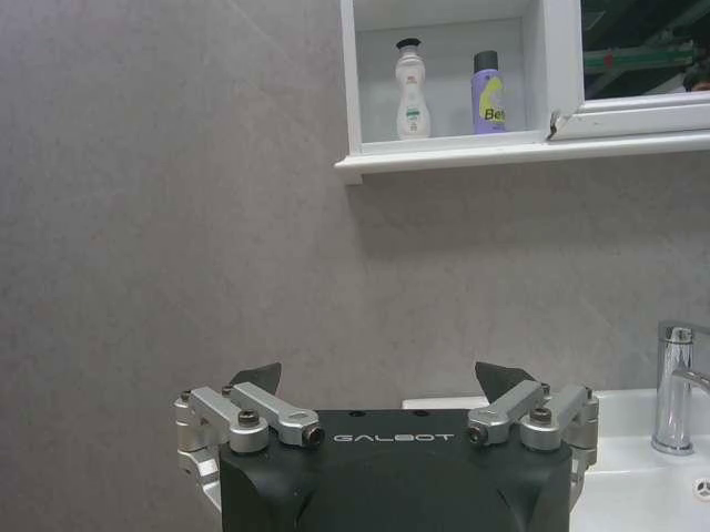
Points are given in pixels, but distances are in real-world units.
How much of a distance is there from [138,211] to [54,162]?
0.16m

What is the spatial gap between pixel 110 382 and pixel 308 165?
0.50 m

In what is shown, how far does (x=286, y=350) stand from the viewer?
737 mm

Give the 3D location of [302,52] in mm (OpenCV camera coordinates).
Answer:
(-87, -360, 711)

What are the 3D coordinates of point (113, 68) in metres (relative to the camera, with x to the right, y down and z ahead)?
(-0.402, -0.341, 0.721)

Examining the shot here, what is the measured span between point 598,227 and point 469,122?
0.27m

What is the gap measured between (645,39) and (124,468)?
3.459ft

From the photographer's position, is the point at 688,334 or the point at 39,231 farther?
the point at 39,231

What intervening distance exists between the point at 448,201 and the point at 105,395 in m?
0.67

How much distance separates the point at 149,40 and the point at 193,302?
44.0 cm

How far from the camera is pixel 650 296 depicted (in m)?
0.70

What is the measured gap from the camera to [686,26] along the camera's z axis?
23.54 inches

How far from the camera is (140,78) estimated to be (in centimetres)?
72.0

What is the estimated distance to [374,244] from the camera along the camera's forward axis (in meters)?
0.72

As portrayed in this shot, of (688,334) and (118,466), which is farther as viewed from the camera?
(118,466)

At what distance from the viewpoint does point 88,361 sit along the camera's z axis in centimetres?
74.3

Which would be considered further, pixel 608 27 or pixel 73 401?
pixel 73 401

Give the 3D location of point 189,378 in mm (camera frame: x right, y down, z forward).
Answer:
(-283, 180, 741)

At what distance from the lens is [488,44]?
2.265ft

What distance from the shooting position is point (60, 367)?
746 millimetres

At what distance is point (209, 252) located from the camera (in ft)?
2.39
